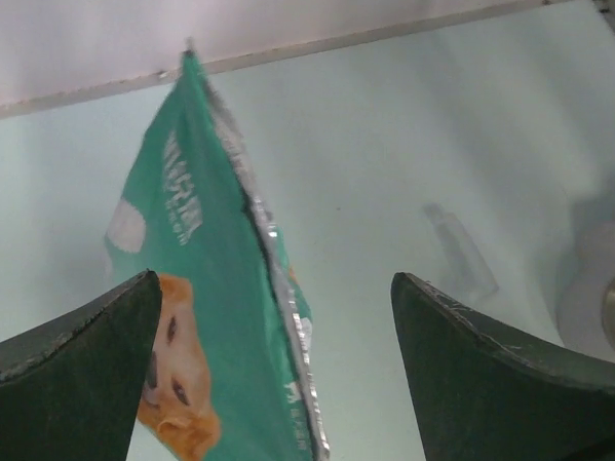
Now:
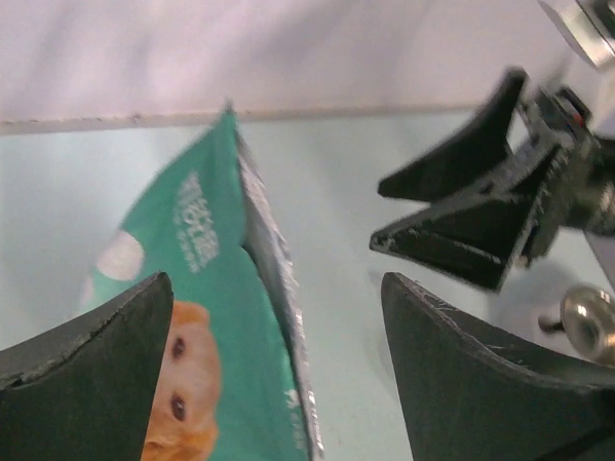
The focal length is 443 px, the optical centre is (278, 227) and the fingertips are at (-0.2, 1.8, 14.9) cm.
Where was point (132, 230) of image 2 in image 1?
[133, 200]
